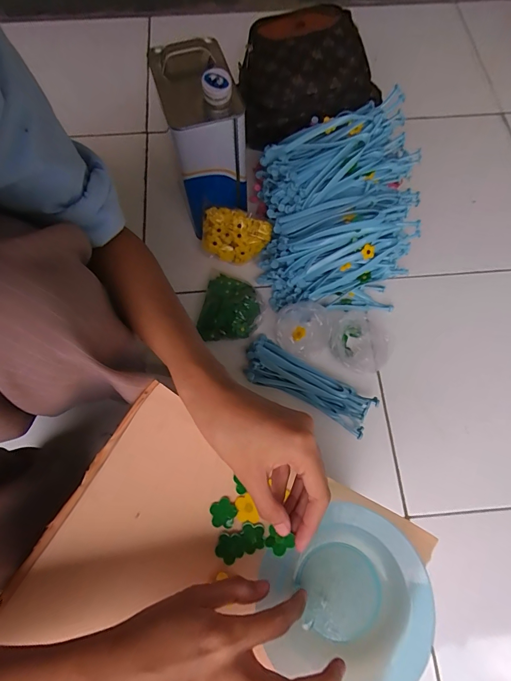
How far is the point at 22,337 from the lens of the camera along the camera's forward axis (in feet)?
0.66

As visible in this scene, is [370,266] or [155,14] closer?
[370,266]

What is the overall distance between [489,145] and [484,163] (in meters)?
0.05

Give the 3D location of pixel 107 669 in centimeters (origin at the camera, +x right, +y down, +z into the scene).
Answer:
(-8.9, 19.8, 21.4)

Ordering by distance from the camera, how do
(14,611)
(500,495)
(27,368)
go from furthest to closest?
(500,495)
(14,611)
(27,368)

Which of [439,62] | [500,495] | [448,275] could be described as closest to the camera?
[500,495]

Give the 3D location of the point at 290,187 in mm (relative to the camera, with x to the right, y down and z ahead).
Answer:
(57, -249, 578)

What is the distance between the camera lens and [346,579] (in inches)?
11.22

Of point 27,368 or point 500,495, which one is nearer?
point 27,368

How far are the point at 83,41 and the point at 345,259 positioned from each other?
35.98 inches

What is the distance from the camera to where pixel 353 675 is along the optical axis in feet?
0.84

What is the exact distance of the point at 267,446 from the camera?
0.24 meters

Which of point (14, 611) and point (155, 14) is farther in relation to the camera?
point (155, 14)

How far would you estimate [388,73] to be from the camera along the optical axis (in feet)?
3.17

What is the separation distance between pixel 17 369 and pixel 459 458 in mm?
592

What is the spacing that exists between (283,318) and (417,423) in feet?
0.91

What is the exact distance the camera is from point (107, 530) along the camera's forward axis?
0.30 metres

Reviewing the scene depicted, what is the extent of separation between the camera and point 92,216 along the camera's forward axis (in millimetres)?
285

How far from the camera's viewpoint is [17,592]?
10.82 inches

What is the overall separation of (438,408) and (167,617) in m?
0.51

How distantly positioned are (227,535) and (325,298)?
1.450ft

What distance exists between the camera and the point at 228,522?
303 millimetres

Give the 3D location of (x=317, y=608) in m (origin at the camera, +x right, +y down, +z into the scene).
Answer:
(0.049, 0.212, 0.281)
